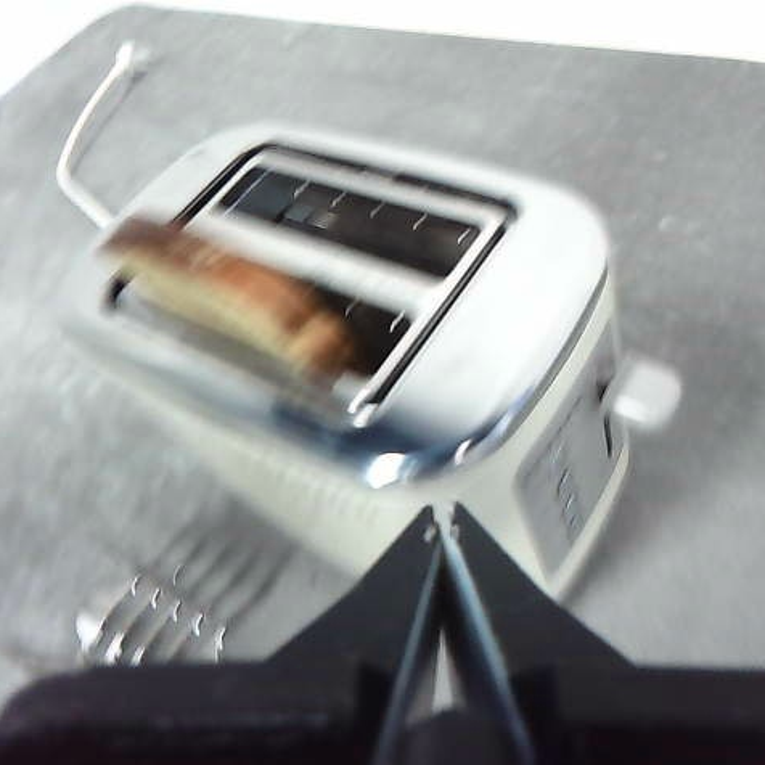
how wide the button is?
25 mm
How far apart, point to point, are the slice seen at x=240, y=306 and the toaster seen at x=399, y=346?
61 mm
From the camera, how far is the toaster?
269 mm
